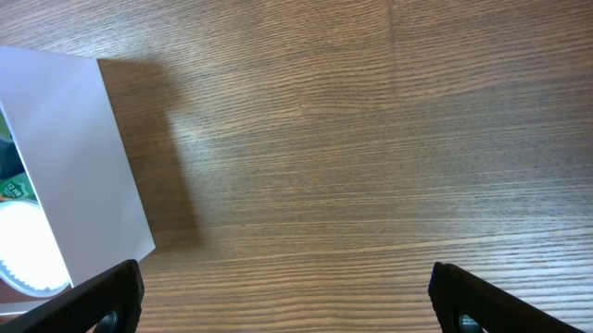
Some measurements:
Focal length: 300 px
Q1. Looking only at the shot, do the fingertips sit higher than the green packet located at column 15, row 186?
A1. no

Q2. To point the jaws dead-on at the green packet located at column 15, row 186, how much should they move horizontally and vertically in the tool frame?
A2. left 20.3 cm, down 3.2 cm

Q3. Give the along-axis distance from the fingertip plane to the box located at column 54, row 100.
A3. about 14.7 cm

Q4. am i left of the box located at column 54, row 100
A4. no

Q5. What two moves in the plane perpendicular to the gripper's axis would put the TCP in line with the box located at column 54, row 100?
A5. left 17.8 cm, up 2.4 cm

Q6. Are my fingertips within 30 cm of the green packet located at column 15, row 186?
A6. yes

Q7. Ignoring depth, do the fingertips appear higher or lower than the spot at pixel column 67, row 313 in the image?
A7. higher

